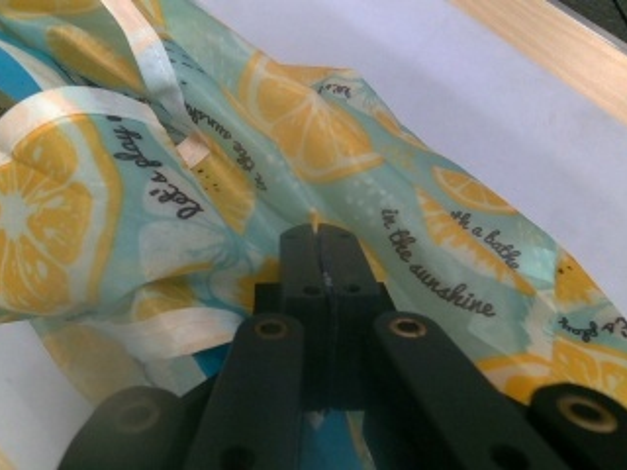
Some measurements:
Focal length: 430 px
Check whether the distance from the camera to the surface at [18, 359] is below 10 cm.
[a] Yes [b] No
b
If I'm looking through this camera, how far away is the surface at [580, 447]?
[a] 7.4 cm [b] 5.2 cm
b
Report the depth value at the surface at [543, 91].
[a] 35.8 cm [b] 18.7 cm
a
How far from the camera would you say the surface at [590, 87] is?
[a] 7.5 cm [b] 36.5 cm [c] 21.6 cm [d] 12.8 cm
b
